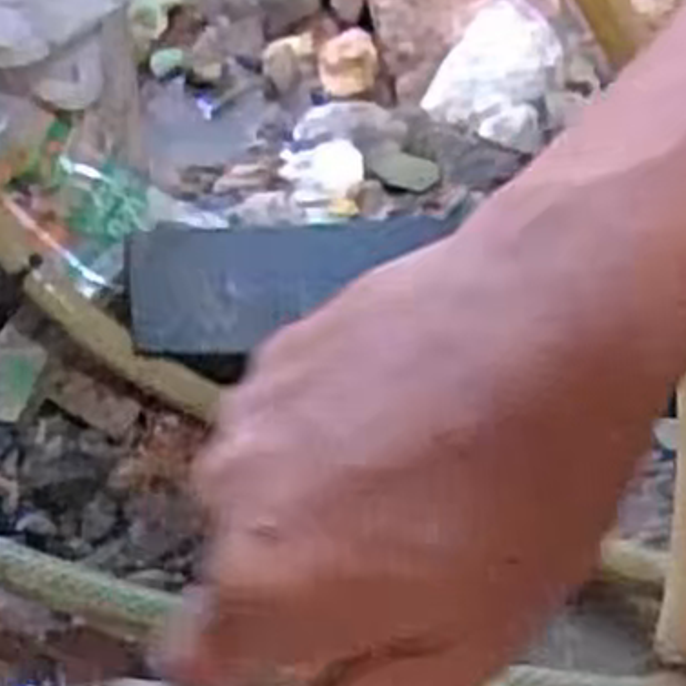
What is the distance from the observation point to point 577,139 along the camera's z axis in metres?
0.33

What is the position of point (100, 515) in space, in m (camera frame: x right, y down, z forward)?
(-0.114, 0.081, 0.668)

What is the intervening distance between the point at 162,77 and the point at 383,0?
0.511 ft

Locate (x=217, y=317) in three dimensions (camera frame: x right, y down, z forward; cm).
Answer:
(-6.0, -1.2, 67.7)

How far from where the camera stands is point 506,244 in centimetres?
32.0

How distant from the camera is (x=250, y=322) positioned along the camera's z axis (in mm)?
674

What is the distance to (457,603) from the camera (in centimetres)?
30.8

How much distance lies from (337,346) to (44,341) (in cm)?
40.0

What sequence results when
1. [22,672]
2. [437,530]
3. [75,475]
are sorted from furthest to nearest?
[75,475]
[22,672]
[437,530]

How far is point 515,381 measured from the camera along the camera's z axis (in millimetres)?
301

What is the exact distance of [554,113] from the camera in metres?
0.84

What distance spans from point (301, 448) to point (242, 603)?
3.5 centimetres

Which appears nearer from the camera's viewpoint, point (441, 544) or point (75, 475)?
point (441, 544)

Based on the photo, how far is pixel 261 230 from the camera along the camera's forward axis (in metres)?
0.76

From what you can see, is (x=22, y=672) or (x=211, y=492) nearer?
(x=211, y=492)

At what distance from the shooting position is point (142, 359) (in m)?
0.67

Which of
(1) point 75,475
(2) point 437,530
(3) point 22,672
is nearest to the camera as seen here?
(2) point 437,530

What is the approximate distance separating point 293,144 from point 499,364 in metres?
0.56

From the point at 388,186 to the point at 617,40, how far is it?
25.9 centimetres

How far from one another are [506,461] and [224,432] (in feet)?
0.22

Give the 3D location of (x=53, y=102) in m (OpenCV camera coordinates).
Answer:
(-0.152, -0.127, 0.727)

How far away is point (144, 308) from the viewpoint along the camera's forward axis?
0.68 m
